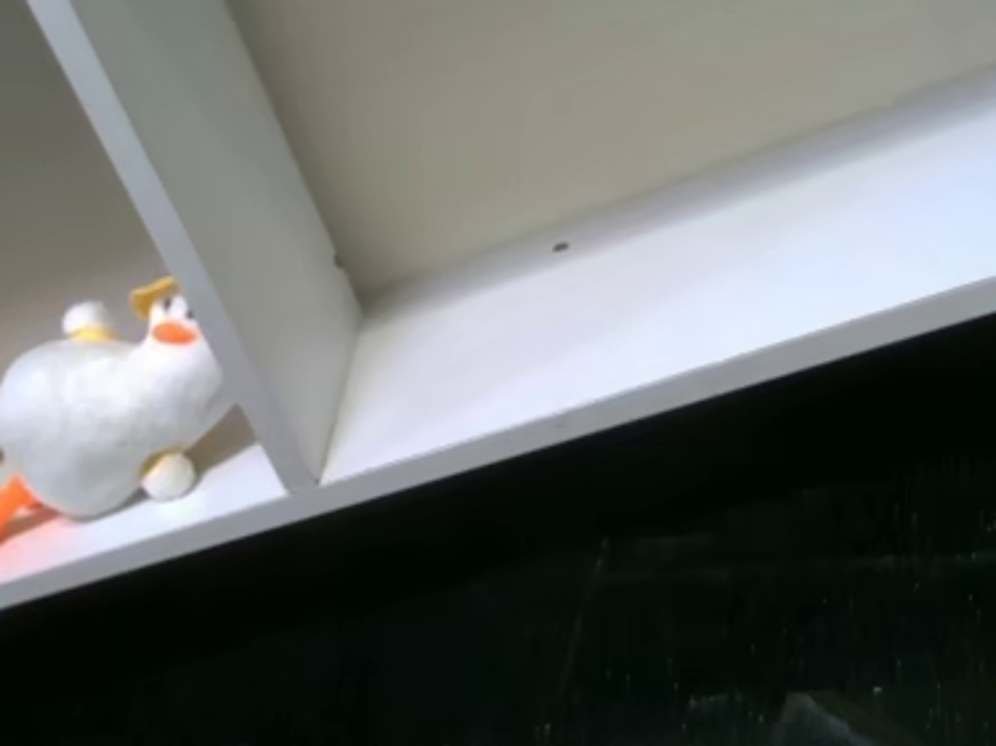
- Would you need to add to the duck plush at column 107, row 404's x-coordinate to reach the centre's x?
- yes
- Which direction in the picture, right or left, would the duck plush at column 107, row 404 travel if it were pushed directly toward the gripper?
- right
